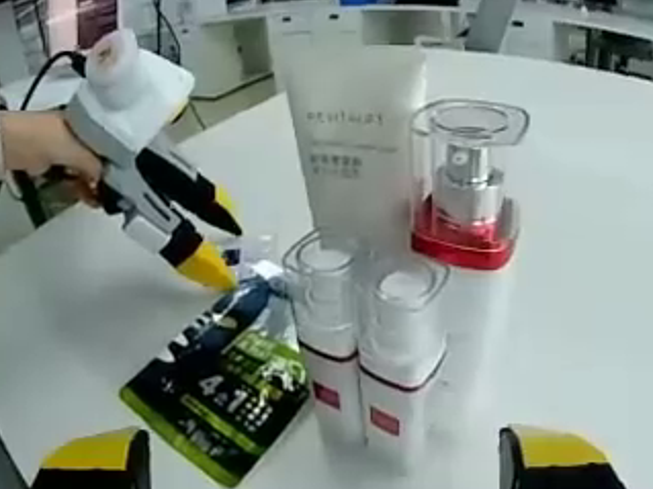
Input: Q: distance between the red-collared pump bottle at (465,191) and the tall white tube at (351,140)?
A: 9.6 cm
B: 4.6 cm
Output: B
Input: How much farther into the scene does the spot at (64,279) lie than the green pouch at (222,385)?
A: 44.2 cm
B: 23.2 cm
C: 12.2 cm
Output: C
Input: What's the depth of the red-collared pump bottle at (465,191) in this frame?
A: 27.6 cm
B: 7.0 cm
C: 13.9 cm
D: 3.5 cm
Output: C
Input: How far apart, point to point, are the spot at (613,101) and the green pouch at (222,385)?
A: 77.5 cm
B: 45.4 cm
Output: A
Input: Tell me how far into the scene the tall white tube at (351,140) sits, measured from the camera.
A: 22.5 cm
B: 15.6 cm
Output: B
Input: What's the camera's distance to the spot at (17,316)?
A: 69.6 cm
B: 33.6 cm
Output: B
Input: Is the spot at (570,7) more remote from the camera than the spot at (545,483)?
A: Yes
B: No
Output: A
